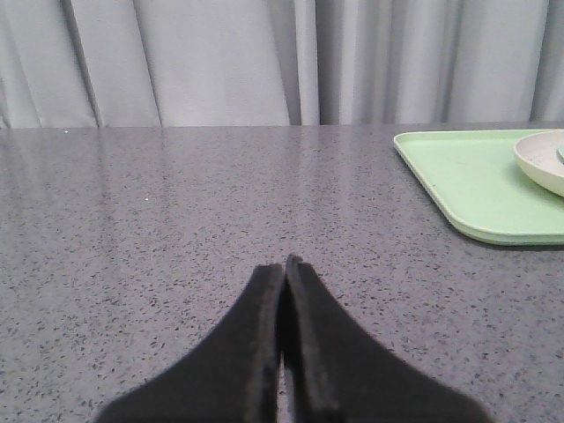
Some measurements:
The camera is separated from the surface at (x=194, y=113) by 0.644 m.
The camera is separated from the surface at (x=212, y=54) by 0.605 m.
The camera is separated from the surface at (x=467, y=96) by 0.647 m.
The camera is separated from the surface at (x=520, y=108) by 0.638 m.
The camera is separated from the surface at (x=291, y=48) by 0.612 m.
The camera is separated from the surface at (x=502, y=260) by 0.288 m.
